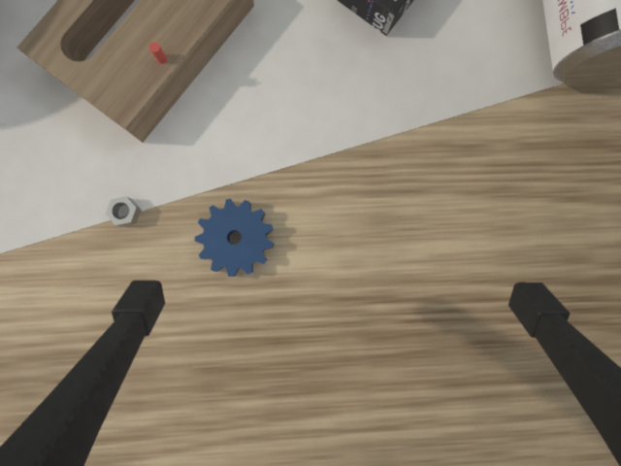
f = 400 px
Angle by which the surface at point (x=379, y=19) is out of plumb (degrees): 0
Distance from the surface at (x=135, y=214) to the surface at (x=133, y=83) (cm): 6.1
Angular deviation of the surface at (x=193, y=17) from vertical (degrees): 90
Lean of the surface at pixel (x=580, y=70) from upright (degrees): 0
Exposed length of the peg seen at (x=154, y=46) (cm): 1.0
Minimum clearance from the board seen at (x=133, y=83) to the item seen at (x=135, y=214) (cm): 2.9
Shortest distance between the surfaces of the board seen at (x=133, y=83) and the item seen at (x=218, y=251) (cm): 4.9
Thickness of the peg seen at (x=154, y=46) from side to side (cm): 0.5
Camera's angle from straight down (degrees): 5
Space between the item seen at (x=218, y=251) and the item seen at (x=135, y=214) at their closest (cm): 3.1
